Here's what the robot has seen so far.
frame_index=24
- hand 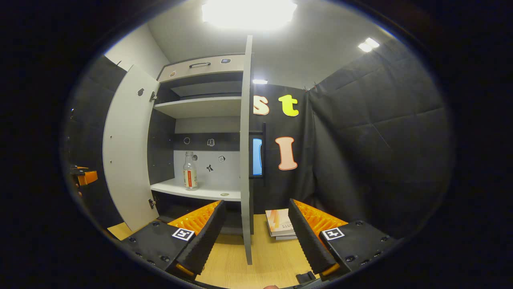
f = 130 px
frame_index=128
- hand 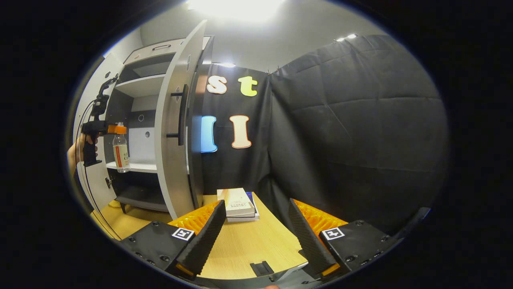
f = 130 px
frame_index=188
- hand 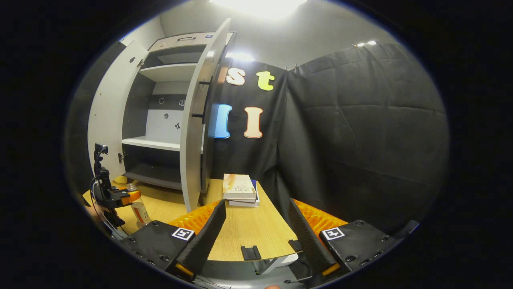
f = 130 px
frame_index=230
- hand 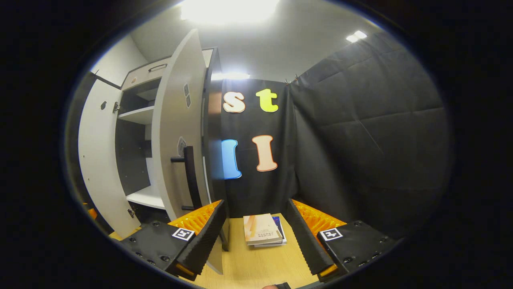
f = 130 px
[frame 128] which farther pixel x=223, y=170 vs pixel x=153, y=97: Pixel x=223, y=170
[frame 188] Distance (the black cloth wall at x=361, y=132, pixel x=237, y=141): 90.1 centimetres
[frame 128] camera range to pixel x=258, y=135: 113.1 centimetres
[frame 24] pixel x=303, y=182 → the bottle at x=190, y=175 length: 91.8 centimetres
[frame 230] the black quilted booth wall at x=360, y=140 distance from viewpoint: 50.5 centimetres
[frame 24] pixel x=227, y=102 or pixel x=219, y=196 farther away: Pixel x=227, y=102
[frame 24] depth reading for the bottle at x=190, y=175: 51.8 centimetres
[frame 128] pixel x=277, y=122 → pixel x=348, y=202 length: 90.6 centimetres
